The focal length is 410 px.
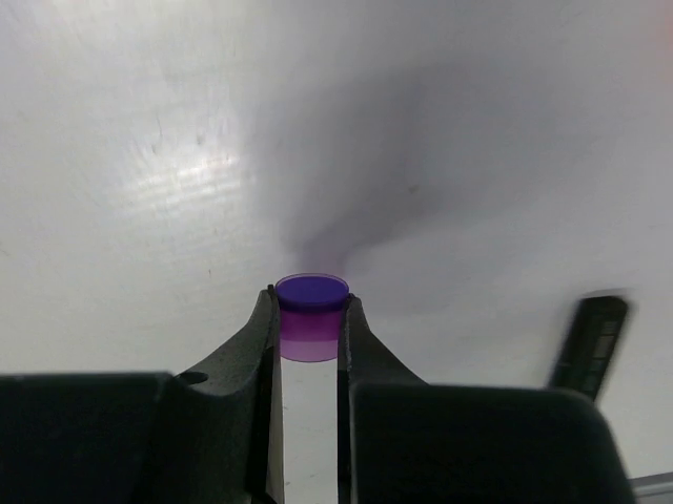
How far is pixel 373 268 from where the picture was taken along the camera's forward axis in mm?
170

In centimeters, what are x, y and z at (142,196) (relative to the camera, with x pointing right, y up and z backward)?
(-6.8, 2.0, -14.5)

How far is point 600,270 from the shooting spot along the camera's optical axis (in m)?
0.18

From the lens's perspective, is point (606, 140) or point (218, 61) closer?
point (218, 61)

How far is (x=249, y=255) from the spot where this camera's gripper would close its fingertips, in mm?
35

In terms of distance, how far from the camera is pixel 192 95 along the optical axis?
0.13 meters

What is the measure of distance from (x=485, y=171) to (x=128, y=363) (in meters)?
0.18

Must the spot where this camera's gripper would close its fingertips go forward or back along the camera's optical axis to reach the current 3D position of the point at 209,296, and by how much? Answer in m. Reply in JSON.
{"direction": "forward", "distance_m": 0.024}

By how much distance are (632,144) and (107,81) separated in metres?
0.18

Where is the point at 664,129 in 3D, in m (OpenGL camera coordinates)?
(0.115, 0.044, -0.143)

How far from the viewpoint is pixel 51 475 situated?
0.098 ft

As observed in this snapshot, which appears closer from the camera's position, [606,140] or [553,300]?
[606,140]

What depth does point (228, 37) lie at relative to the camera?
0.386 ft

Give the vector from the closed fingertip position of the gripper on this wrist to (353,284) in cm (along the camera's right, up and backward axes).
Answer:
(1.4, 0.5, -2.5)

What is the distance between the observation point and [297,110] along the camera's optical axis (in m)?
0.13

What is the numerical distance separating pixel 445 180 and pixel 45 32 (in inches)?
5.13

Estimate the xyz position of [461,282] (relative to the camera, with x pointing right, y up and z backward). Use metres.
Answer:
(0.055, -0.012, -0.178)

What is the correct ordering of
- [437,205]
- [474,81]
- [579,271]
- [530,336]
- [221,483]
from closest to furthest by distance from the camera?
[221,483], [474,81], [437,205], [579,271], [530,336]

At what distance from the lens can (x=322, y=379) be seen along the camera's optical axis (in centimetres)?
21.0

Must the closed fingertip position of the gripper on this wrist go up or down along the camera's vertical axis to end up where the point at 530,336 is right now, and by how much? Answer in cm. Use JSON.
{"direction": "down", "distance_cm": 2.3}

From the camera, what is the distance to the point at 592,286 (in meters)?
0.18

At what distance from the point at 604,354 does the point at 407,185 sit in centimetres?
13.2

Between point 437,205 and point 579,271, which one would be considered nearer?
point 437,205

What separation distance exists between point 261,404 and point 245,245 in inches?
3.15

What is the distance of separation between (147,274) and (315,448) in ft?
0.50

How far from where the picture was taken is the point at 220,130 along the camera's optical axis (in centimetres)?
13.3

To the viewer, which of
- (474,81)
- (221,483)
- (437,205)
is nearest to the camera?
(221,483)
